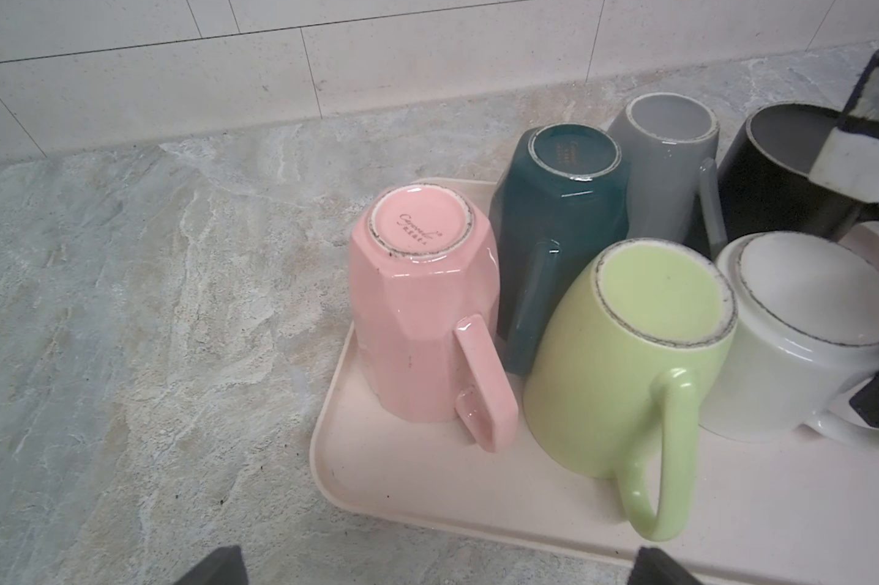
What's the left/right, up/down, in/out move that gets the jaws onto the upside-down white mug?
To get to the upside-down white mug: 168 mm right, 5 mm up and 98 mm forward.
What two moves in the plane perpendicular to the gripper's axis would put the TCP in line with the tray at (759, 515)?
The sideways and vertical offset from the gripper's axis to the tray at (759, 515) is 174 mm right and 91 mm down.
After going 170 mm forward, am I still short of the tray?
Nope
